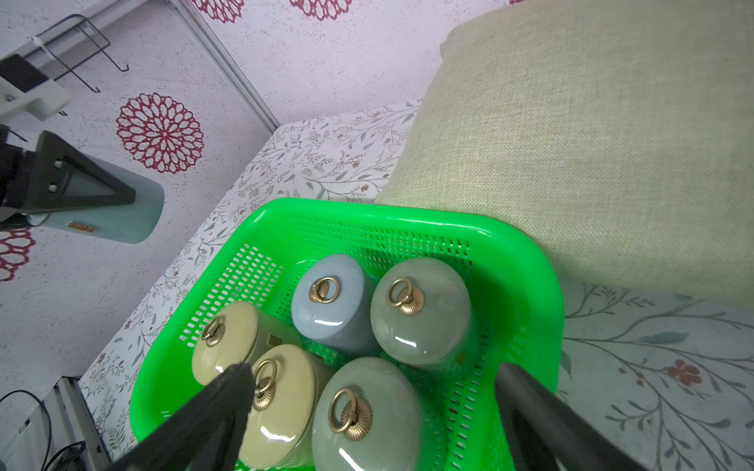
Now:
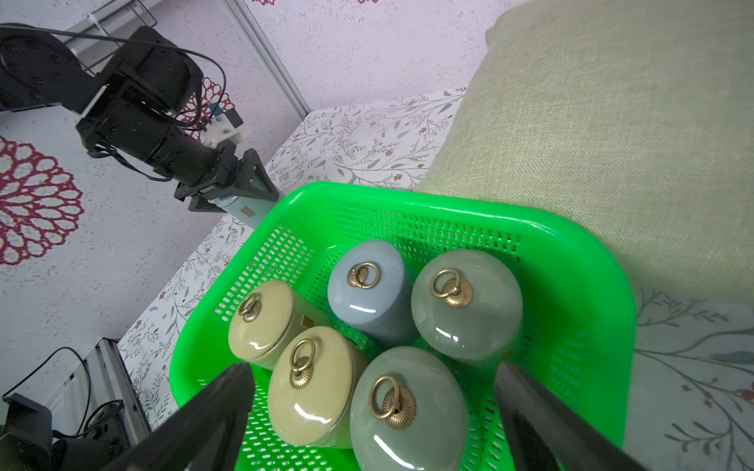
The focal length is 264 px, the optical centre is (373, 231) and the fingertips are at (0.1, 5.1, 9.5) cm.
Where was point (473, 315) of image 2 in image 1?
[427, 321]
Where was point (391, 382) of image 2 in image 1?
[349, 394]
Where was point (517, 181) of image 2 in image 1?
[461, 190]
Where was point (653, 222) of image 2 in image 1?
[577, 222]
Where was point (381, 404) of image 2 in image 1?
[340, 417]
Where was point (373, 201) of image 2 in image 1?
[335, 215]
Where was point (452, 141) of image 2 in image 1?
[407, 153]
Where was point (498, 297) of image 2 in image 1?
[450, 301]
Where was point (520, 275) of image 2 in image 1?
[472, 278]
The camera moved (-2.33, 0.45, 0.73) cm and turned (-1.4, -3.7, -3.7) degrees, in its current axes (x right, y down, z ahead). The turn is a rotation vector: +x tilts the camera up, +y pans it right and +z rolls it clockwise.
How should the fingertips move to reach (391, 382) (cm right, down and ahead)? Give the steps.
Match in image 1: (349, 394)
Lens distortion: small
Corrected for the turn = (349, 394) rotated by (1.4, 3.7, 3.7) degrees = (356, 383)
Shift in x = 356 − 391 = -35 px
Pixels from centre = 356 − 373 = -17 px
Depth = (focal length × move right − pixels from centre × move ahead) ÷ shift = (264 × (-2.33) − (-17) × 0.73) ÷ (-35) = (-615.12 − (-12.41)) ÷ (-35) = -602.71 ÷ (-35) = 17.2 cm
Right of the camera ≈ 1.2 cm
Down from the camera ≈ 9.2 cm
From the fingertips = (right, down, depth) − fingertips = (1.2, 9.2, 17.2) − (0.1, 5.1, 9.5) = (1.1, 4.1, 7.7) cm
Between the fingers? no
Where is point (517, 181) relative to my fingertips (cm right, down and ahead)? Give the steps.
Match in image 1: (461, 190)
Lens distortion: small
Corrected for the turn = (461, 190) rotated by (1.4, 3.7, 3.7) degrees = (484, 189)
Shift in x = 484 − 517 = -33 px
Pixels from centre = 484 − 373 = 111 px
Depth = (focal length × move right − pixels from centre × move ahead) ÷ shift = (264 × (-2.33) − 111 × 0.73) ÷ (-33) = (-615.12 − 81.03) ÷ (-33) = -696.15 ÷ (-33) = 21.1 cm
Right of the camera ≈ 11.5 cm
Down from the camera ≈ -3.7 cm
From the fingertips = (right, down, depth) − fingertips = (11.5, -3.7, 21.1) − (0.1, 5.1, 9.5) = (11.4, -8.8, 11.6) cm
Between the fingers? no
